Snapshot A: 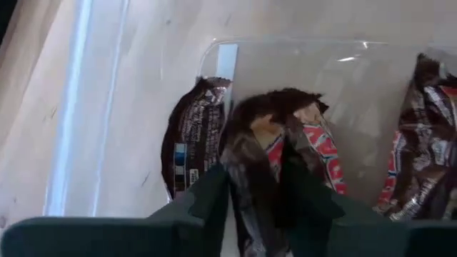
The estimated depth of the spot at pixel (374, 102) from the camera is 119 millimetres.
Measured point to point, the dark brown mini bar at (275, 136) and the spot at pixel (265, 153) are 9 millimetres apart.
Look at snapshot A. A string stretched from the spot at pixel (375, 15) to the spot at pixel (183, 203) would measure 134 millimetres.
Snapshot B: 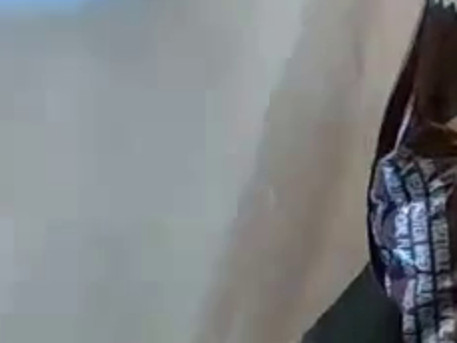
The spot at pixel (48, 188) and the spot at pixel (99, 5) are 41 millimetres apart.
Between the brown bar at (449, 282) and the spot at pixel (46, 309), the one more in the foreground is the brown bar at (449, 282).
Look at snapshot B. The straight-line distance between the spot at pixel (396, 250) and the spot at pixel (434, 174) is 10 millimetres.
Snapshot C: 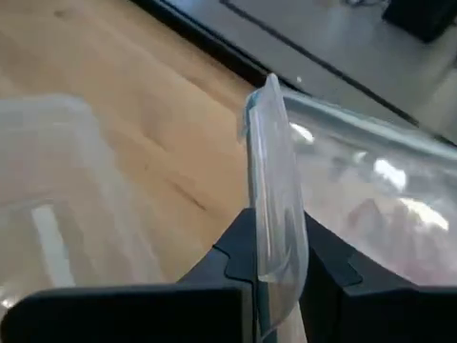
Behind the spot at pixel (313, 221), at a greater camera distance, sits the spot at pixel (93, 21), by 282 millimetres.
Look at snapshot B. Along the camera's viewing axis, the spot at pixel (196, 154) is 145 millimetres out.
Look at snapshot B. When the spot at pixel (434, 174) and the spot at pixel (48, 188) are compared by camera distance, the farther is the spot at pixel (48, 188).
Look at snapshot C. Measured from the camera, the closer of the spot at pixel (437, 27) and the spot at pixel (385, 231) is the spot at pixel (385, 231).
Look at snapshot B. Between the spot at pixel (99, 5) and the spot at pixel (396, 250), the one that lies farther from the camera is the spot at pixel (99, 5).
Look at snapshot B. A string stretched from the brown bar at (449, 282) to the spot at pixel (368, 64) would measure 79 millimetres.
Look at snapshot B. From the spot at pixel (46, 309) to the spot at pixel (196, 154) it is 46 millimetres.
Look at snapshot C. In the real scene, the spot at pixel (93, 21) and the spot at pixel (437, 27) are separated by 3278 millimetres, point to point.
